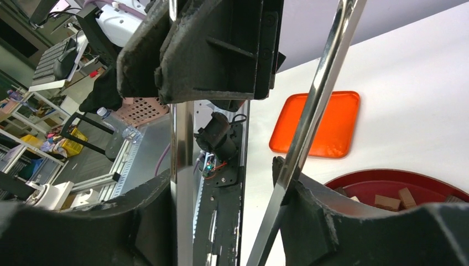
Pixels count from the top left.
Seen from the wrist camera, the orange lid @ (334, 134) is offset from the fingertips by 0.225m right.
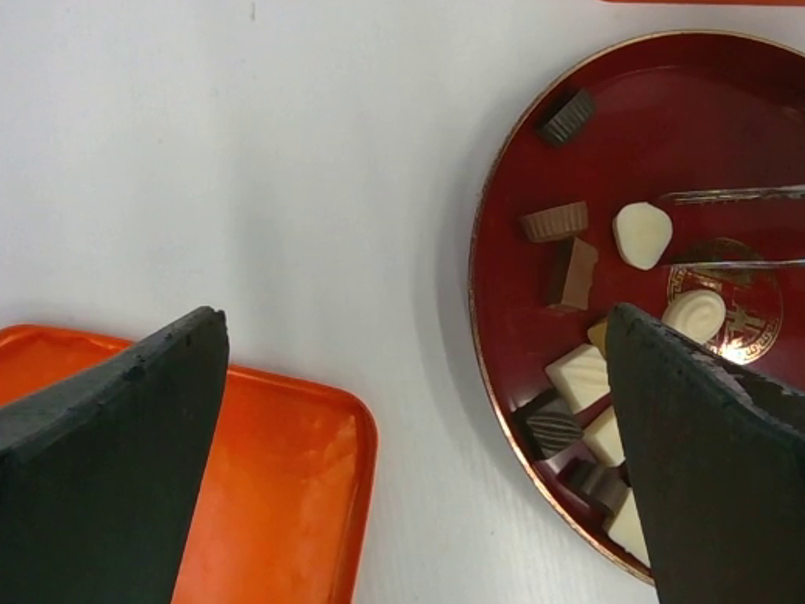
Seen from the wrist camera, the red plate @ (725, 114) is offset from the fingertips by 0.182m right.
